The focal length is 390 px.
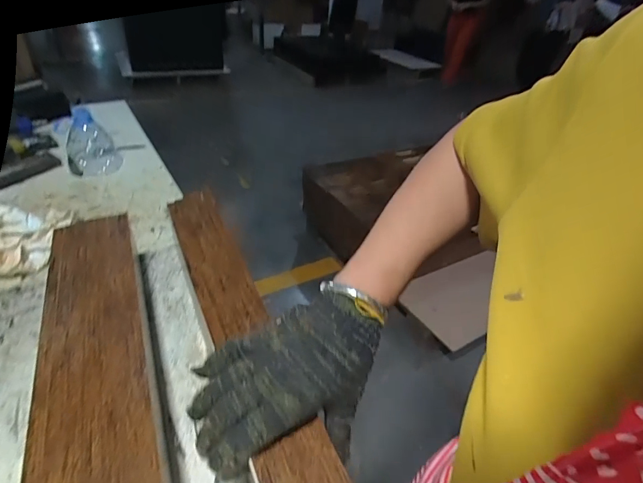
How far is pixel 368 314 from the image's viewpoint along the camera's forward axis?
1.054 ft

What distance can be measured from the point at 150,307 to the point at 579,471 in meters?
0.50

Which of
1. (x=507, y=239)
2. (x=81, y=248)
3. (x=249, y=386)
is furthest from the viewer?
(x=81, y=248)

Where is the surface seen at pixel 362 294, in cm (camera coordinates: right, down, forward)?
(3.4, 4.4, 32.7)

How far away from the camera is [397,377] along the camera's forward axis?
141.9 cm

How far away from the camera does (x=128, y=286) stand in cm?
42.8

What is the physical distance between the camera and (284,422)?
0.29 metres

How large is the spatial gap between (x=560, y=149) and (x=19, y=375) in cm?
54.9

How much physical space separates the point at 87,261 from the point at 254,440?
1.009 ft

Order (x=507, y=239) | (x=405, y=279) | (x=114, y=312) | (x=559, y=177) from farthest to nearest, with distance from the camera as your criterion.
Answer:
(x=114, y=312)
(x=405, y=279)
(x=507, y=239)
(x=559, y=177)

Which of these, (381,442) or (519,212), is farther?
(381,442)

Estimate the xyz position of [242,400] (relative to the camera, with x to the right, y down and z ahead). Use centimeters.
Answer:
(-6.0, 12.1, 30.1)

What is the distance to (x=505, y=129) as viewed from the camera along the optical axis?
0.991 feet

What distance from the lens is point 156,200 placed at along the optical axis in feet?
2.58

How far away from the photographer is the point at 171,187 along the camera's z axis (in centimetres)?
81.8

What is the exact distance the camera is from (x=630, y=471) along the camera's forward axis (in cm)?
13.0

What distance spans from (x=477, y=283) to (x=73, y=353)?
1.53 m

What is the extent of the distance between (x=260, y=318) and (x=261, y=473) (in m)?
0.15

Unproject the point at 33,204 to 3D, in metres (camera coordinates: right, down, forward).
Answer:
(-0.551, -0.072, 0.756)

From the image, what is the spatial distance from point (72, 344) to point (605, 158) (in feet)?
1.40

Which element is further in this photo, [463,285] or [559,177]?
[463,285]

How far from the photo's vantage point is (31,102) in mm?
1094

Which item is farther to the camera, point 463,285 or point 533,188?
point 463,285
